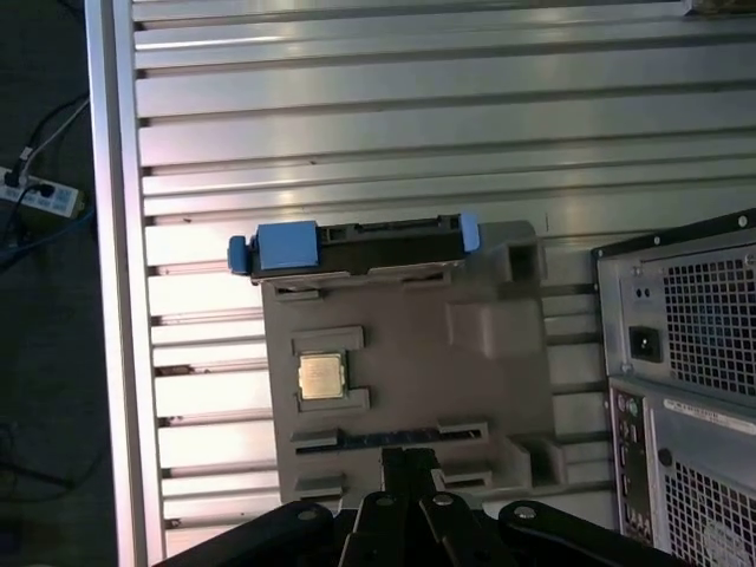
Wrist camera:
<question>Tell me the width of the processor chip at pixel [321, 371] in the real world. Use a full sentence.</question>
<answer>The processor chip at pixel [321, 371] has a width of 0.033m.</answer>
